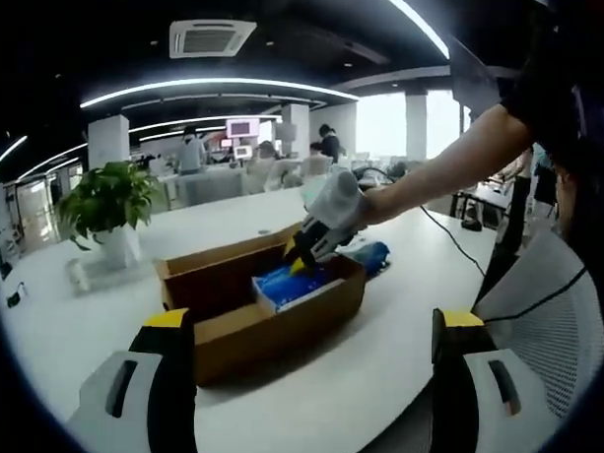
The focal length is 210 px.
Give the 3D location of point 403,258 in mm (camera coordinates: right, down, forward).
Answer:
(257, 82, 483)

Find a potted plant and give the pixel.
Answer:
[107,207]

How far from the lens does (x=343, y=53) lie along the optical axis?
3.182 meters

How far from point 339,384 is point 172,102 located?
6372 mm

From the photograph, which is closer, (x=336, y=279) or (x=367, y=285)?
(x=336, y=279)

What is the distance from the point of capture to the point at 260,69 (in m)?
3.648

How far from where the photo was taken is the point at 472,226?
2.000 ft

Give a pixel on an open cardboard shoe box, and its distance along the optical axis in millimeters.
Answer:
(272, 324), 221 millimeters

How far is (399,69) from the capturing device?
3080 mm

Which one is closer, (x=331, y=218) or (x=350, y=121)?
(x=331, y=218)

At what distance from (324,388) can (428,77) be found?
5.724m

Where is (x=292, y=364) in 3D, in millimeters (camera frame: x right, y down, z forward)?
(-15, 188, 238)

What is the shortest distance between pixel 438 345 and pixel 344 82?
217.59 inches

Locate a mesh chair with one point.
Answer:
(547,319)

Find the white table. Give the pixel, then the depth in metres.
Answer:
(381, 349), 0.249 metres

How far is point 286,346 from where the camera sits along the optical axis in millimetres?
249

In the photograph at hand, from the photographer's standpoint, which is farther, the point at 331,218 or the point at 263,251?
the point at 263,251

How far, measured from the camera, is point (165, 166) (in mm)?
4247

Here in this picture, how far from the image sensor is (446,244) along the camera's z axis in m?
0.531

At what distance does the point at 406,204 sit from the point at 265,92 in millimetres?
6031

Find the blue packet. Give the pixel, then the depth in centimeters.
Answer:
[282, 287], 31.6 centimeters

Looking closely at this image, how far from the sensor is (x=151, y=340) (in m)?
0.066
